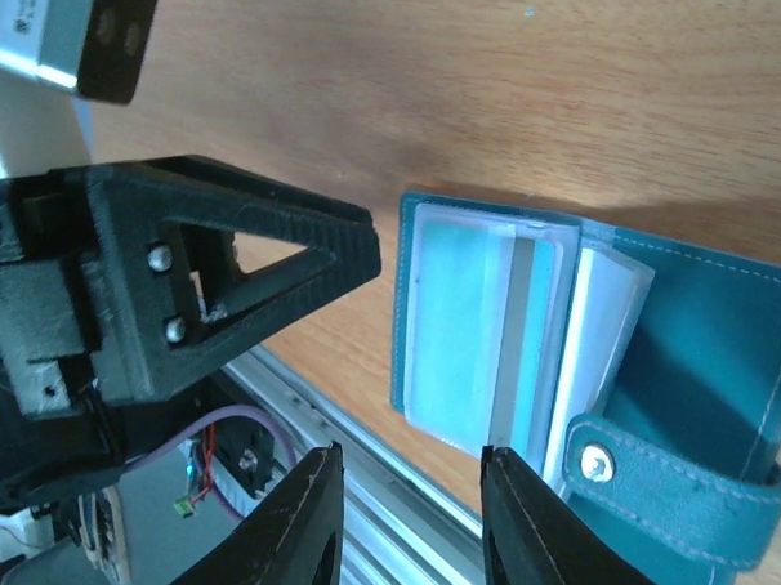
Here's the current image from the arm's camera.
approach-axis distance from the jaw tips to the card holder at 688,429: 2.3 centimeters
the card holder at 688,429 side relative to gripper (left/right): right
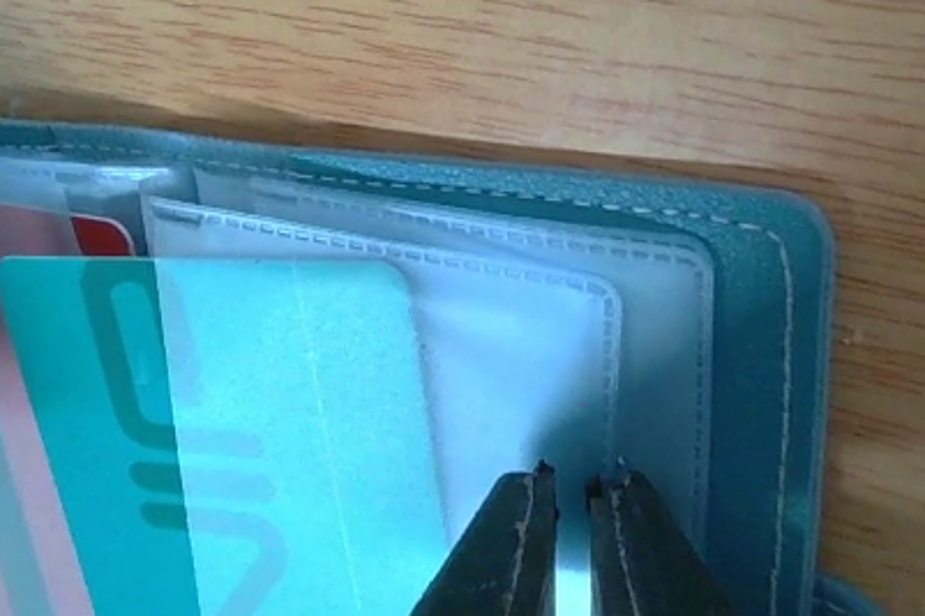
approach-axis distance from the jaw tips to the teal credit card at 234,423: 1.1 centimeters
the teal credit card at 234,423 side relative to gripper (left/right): left
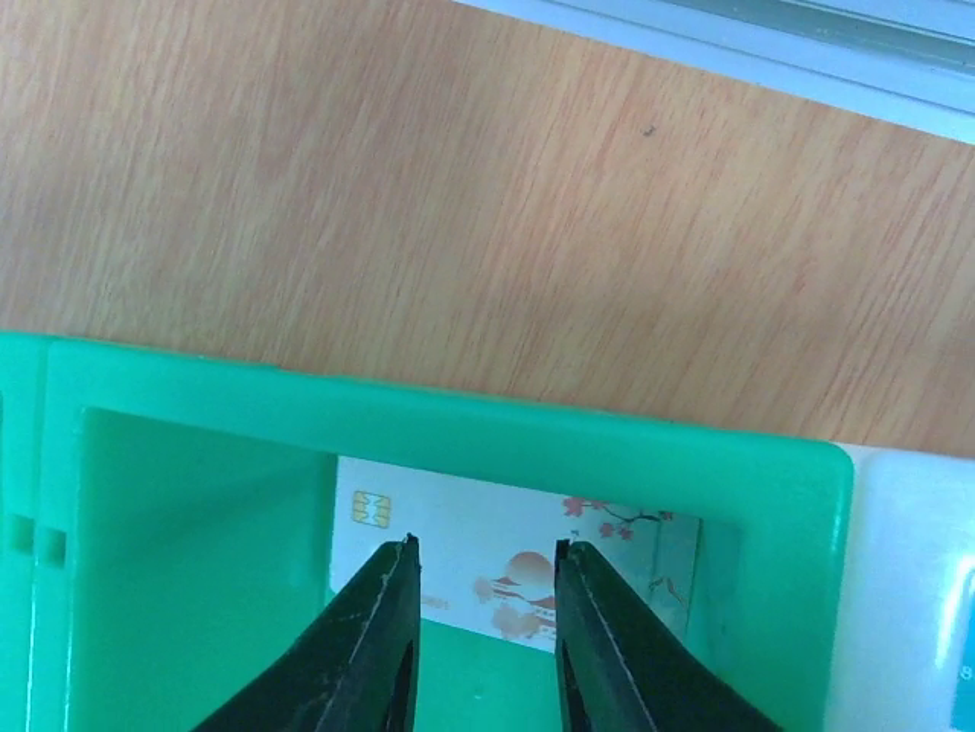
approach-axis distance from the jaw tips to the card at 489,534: 4.7 centimeters
